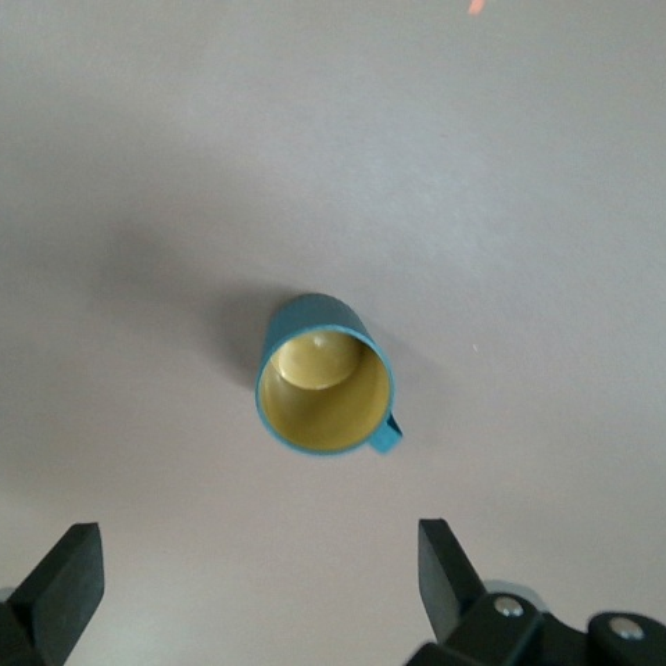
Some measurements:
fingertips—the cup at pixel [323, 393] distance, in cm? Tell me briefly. From the fingertips, the distance to the cup at pixel [323, 393] comes to 22.9 cm.
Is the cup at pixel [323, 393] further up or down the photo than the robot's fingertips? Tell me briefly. The cup at pixel [323, 393] is further up in the photo.
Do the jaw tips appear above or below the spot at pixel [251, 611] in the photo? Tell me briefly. In the photo, the jaw tips are above the spot at pixel [251, 611].
